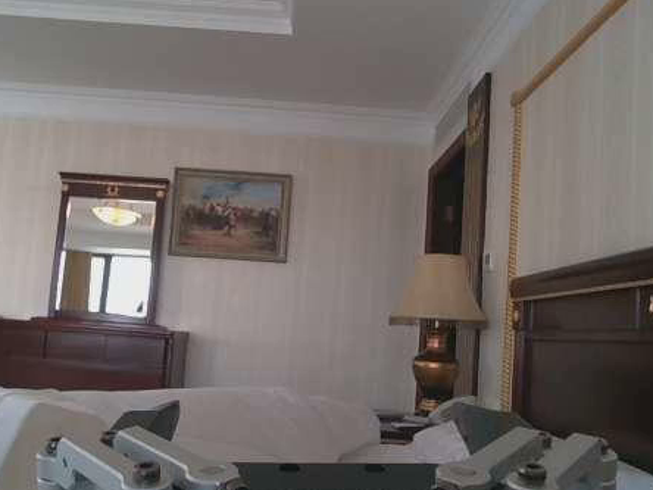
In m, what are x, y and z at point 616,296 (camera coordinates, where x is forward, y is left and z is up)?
(1.541, -0.756, -0.137)

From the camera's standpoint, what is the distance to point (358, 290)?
391.7 centimetres

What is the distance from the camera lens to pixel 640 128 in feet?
5.27

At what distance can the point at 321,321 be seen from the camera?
386.9cm

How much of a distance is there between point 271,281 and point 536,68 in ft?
7.07

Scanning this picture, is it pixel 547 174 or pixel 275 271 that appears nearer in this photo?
pixel 547 174

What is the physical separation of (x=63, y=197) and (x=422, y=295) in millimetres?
2571

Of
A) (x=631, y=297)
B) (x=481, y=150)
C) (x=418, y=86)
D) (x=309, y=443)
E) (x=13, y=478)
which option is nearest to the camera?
(x=13, y=478)

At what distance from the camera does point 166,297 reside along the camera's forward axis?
382.5cm

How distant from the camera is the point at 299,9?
289.6cm

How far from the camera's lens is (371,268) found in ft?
12.95

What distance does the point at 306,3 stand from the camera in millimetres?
2837

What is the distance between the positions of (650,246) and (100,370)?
2.86m

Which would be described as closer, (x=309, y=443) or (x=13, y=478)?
(x=13, y=478)

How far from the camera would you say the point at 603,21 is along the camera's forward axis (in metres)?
1.87

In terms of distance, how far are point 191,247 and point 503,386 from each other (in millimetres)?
2314

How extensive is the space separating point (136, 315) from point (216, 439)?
10.113 feet

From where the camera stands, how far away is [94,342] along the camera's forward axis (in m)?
3.27

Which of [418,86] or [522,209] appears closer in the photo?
[522,209]

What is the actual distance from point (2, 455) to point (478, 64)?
3123 millimetres

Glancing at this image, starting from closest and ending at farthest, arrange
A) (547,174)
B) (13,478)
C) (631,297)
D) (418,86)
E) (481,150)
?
1. (13,478)
2. (631,297)
3. (547,174)
4. (481,150)
5. (418,86)

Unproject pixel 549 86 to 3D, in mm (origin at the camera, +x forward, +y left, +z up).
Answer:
(2224, -822, 585)

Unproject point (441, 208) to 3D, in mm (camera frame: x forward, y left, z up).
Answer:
(3878, -754, 236)
